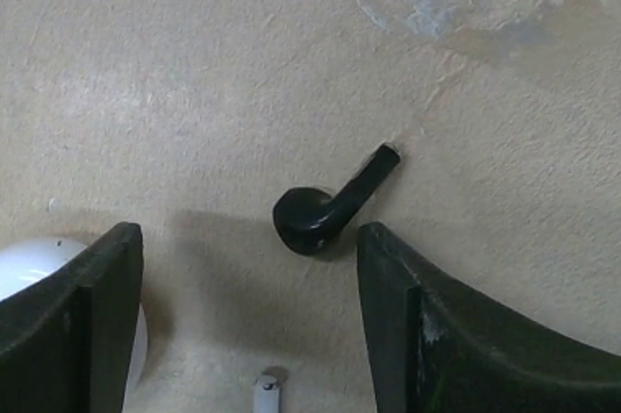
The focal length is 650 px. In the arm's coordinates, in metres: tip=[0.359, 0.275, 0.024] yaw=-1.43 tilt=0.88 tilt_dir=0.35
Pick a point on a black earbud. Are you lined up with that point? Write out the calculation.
Black earbud: pixel (312, 217)
Going straight down, the gripper lands at: (260, 231)
Error right in the image ≈ 0.013 m
Error up in the image ≈ 0.004 m
Image right, in the arm's axes = (cos(yaw), sin(yaw)) = (cos(-1.43), sin(-1.43)) = (0.140, -0.990)
Image up, in the arm's axes = (-sin(yaw), cos(yaw)) = (0.990, 0.140)
Move = error right * image right + error up * image up = 0.013 * (0.140, -0.990) + 0.004 * (0.990, 0.140) = (0.006, -0.012) m
Target = tip + move = (0.359, 0.275) + (0.006, -0.012) = (0.365, 0.263) m
Length of the move = sqrt(0.006^2 + (-0.012)^2) = 0.013 m
Lined up (within 0.02 m)? 0.013 < 0.02, so yes
